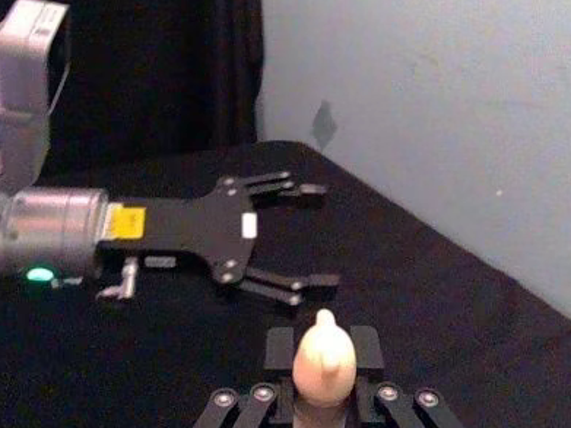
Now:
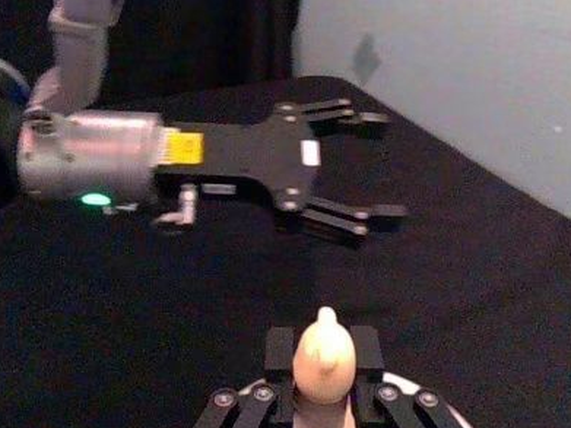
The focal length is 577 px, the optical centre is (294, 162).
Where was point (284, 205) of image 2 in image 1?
[221, 277]
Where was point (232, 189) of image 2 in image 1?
[173, 261]
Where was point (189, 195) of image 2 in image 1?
[130, 268]
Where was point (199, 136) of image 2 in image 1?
[141, 211]
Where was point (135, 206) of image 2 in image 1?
[79, 280]
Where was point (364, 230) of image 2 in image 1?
[298, 300]
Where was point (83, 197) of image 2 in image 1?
[27, 273]
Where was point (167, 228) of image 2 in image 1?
[109, 302]
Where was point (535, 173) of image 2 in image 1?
[481, 234]
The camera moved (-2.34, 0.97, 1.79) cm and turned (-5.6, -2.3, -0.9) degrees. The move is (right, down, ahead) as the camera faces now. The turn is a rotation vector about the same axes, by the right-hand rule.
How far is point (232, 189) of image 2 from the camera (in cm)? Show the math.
In image 1: (173, 261)
Lens distortion: small
Without the rotation = (173, 261) rotated by (5.6, 2.3, 0.9) degrees = (197, 202)
Parallax in x = 197 - 232 = -35 px
Pixels from centre = 197 - 294 = -97 px
Depth = (focal length * move right - pixels from centre * move ahead) / parallax = (577 * (-2.34) - (-97) * 1.79) / (-35) = (-1350.18 - (-173.63)) / (-35) = -1176.55 / (-35) = 33.6 cm
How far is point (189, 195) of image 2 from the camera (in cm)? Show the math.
In image 1: (130, 268)
Lens distortion: small
Without the rotation = (130, 268) rotated by (5.6, 2.3, 0.9) degrees = (156, 207)
Parallax in x = 156 - 189 = -33 px
Pixels from centre = 156 - 294 = -138 px
Depth = (focal length * move right - pixels from centre * move ahead) / parallax = (577 * (-2.34) - (-138) * 1.79) / (-33) = (-1350.18 - (-247.02)) / (-33) = -1103.16 / (-33) = 33.4 cm
